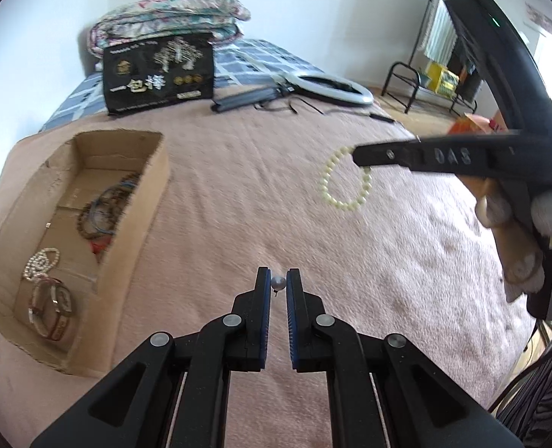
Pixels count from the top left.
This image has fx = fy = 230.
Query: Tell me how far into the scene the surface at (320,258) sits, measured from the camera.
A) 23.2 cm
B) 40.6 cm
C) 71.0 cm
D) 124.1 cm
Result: A
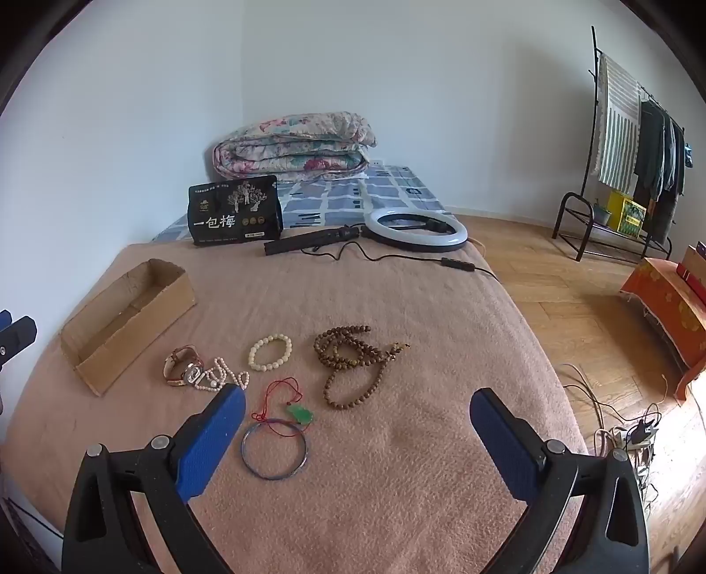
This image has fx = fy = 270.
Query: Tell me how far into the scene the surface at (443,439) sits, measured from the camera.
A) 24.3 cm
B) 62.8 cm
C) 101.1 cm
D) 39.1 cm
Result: A
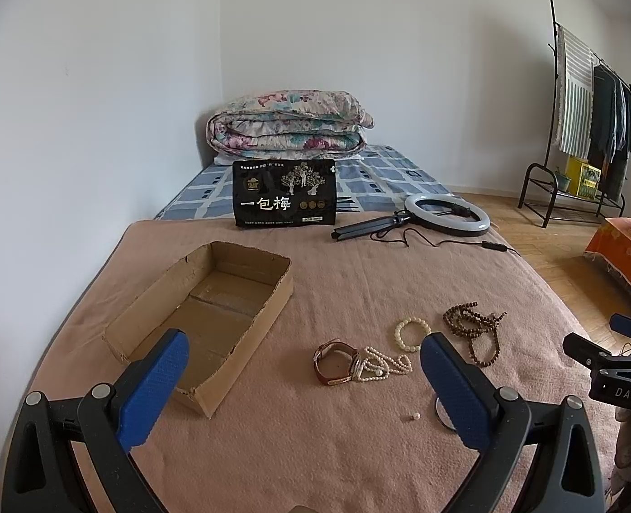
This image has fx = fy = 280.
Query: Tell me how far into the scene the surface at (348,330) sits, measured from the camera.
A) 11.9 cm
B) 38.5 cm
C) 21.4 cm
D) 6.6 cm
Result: B
